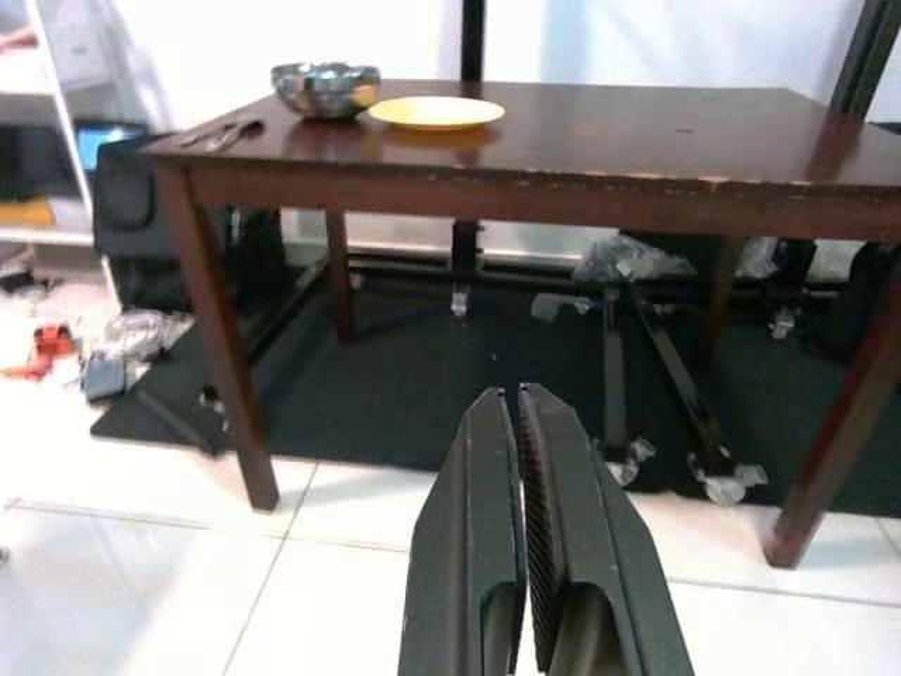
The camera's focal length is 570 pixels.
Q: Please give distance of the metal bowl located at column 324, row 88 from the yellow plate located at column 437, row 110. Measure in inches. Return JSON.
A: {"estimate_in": 7}
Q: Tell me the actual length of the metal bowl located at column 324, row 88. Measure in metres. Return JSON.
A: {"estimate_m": 0.15}
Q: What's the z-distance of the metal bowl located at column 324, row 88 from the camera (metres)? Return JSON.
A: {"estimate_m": 0.79}
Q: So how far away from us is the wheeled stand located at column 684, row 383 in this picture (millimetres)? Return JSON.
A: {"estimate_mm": 1178}
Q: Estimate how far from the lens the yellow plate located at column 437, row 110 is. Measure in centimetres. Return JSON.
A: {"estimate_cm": 85}
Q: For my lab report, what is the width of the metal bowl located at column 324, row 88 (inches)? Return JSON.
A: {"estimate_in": 3}
